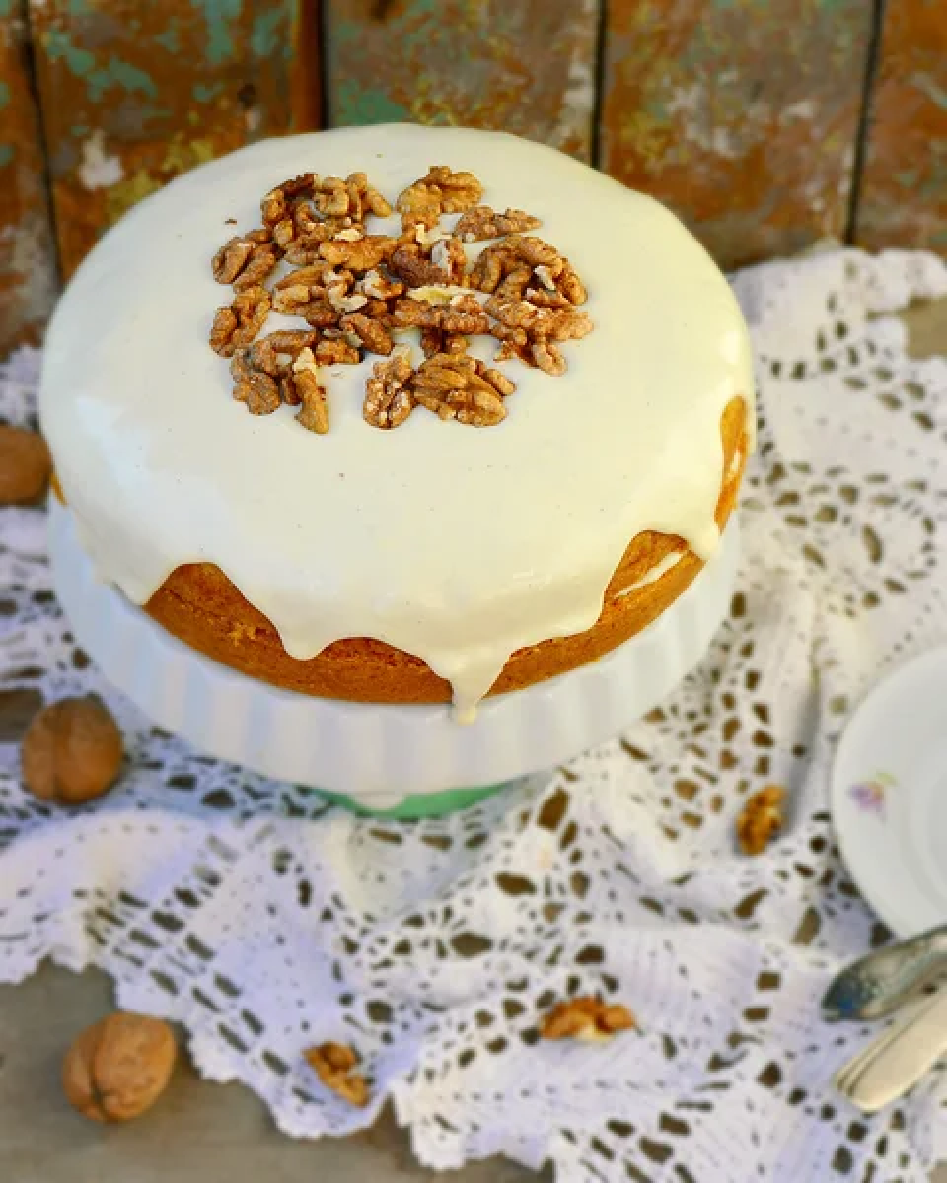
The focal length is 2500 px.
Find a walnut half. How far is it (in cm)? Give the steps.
Pixel: (462, 389)
Edges: (415, 375), (506, 409)
Apparent span = √((506 - 415)² + (409 - 375)²) = 97 px
Actual span ≈ 2.9 cm
Distance from the camera = focal length · actual span / apparent span = 2500 · 2.9 / 97 = 74.7 cm
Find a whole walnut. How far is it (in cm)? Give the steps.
Pixel: (119, 1067)
Edges: (73, 1107), (166, 1026)
Apparent span = √((166 - 73)² + (1107 - 1026)²) = 123 px
Actual span ≈ 3.9 cm
Distance from the camera = focal length · actual span / apparent span = 2500 · 3.9 / 123 = 79.3 cm
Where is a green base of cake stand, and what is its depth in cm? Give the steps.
Pixel: (419, 803)
Edges: (314, 791), (511, 783)
Apparent span = √((511 - 314)² + (791 - 783)²) = 197 px
Actual span ≈ 6.9 cm
Distance from the camera = focal length · actual span / apparent span = 2500 · 6.9 / 197 = 87.6 cm
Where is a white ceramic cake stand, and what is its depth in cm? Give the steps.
Pixel: (381, 732)
Edges: (109, 679), (648, 708)
Apparent span = √((648 - 109)² + (708 - 679)²) = 540 px
Actual span ≈ 16.9 cm
Distance from the camera = focal length · actual span / apparent span = 2500 · 16.9 / 540 = 78.2 cm
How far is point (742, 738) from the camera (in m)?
0.89
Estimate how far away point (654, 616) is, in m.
0.79
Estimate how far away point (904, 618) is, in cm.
92.6
